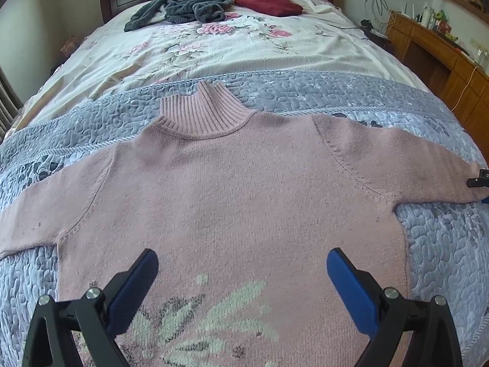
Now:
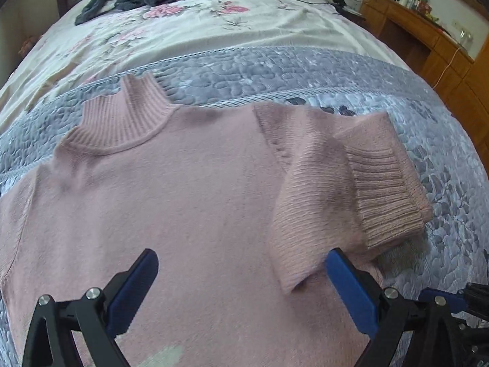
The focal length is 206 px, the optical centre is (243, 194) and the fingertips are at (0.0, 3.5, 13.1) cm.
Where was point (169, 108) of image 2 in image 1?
[246, 111]
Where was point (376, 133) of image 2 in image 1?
[396, 142]
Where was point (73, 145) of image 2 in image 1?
[164, 128]
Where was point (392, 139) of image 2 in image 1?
[408, 147]
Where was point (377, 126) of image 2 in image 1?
[397, 136]
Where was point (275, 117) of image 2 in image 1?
[327, 125]
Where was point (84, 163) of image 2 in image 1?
[175, 143]
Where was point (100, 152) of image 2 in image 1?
[188, 136]
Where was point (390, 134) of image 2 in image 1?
[407, 144]
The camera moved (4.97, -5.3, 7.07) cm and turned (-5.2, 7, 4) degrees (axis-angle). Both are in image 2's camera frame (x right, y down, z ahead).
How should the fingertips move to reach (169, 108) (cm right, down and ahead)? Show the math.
Same point in image 1: (246, 111)
Lens distortion: too large to triangulate
Depth by eye: about 22.5 cm
Right of the camera: about -9.1 cm
Down from the camera: about -10.6 cm
Offset = (right, down, depth) - fingertips = (-9.1, -10.6, 22.5) - (0.0, 3.5, 13.1) = (-9.1, -14.1, 9.4) cm
Is that point where the fingertips would close? no
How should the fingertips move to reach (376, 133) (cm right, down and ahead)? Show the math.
Same point in image 1: (396, 142)
Lens distortion: too large to triangulate
Depth by eye: about 20.3 cm
Right of the camera: about 16.1 cm
Down from the camera: about -7.4 cm
Offset = (right, down, depth) - fingertips = (16.1, -7.4, 20.3) - (0.0, 3.5, 13.1) = (16.1, -10.9, 7.2) cm
Is that point where the fingertips would close? no
